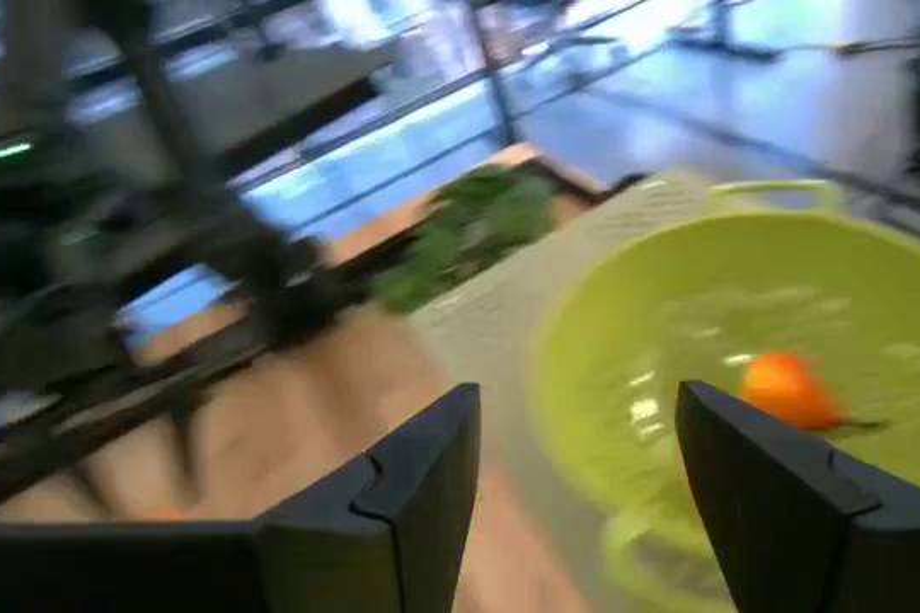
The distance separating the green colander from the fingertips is 14.9 centimeters.
